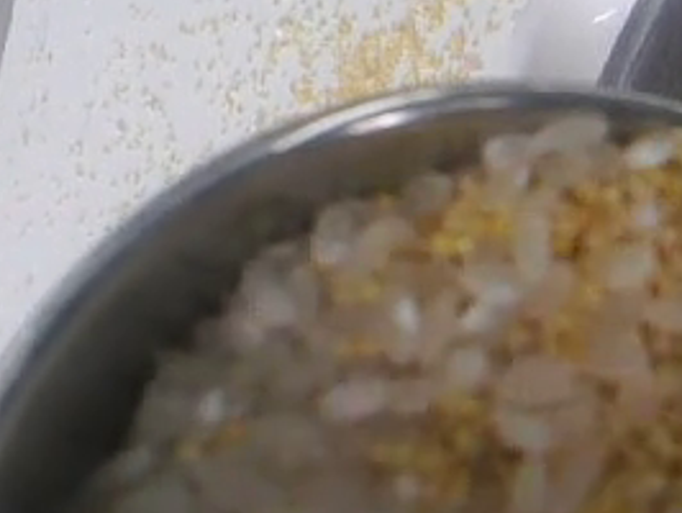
* **farther object (the point at (111, 370) | the point at (514, 60)):** The point at (514, 60).
* **farther object (the point at (419, 468) | the point at (101, 134)):** The point at (101, 134).
* **farther object (the point at (116, 188) | the point at (575, 234)):** The point at (116, 188).
